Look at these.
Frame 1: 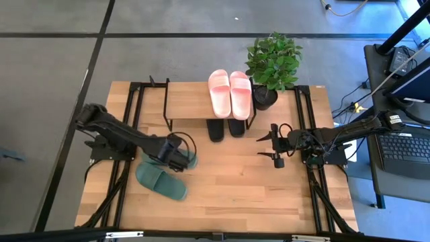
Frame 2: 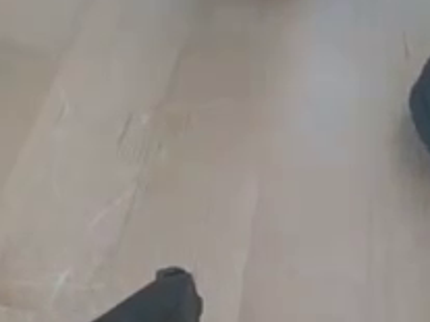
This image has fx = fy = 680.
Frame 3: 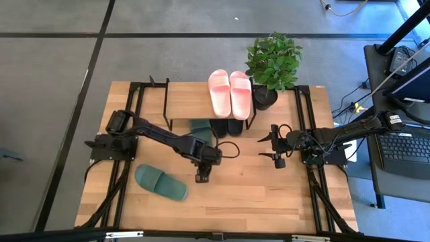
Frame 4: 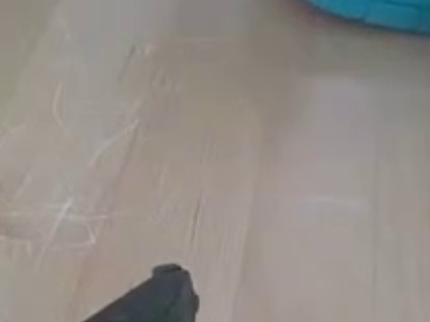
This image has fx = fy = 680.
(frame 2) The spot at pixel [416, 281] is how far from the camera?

~0.256 m

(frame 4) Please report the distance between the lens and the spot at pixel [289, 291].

~0.225 m

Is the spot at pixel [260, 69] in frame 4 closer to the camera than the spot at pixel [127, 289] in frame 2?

no

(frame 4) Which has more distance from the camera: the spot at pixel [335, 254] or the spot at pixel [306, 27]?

the spot at pixel [306, 27]

